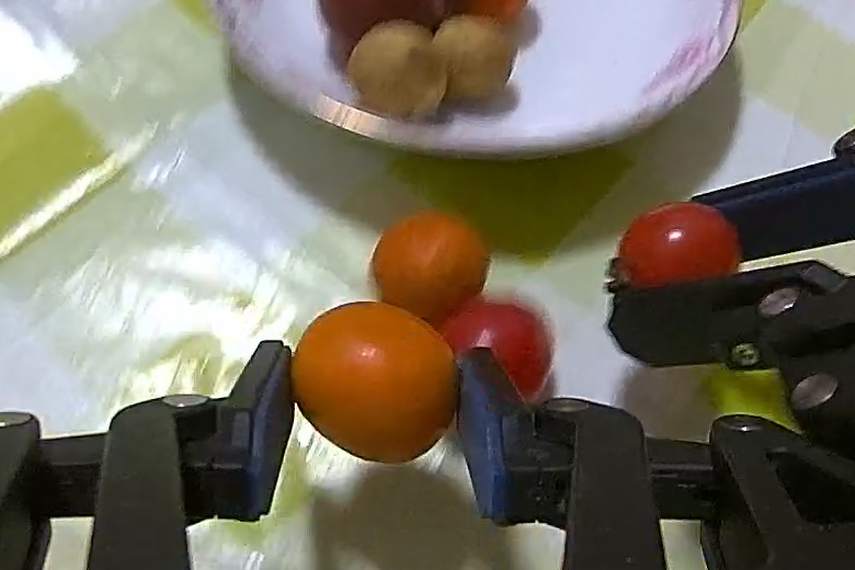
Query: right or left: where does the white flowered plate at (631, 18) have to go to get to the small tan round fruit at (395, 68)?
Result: left
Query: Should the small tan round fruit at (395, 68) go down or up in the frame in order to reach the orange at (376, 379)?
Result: down
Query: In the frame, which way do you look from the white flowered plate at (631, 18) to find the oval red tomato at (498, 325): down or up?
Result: down
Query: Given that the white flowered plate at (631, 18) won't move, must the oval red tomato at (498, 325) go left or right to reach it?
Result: right
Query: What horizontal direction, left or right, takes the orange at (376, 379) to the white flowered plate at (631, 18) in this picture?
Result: right
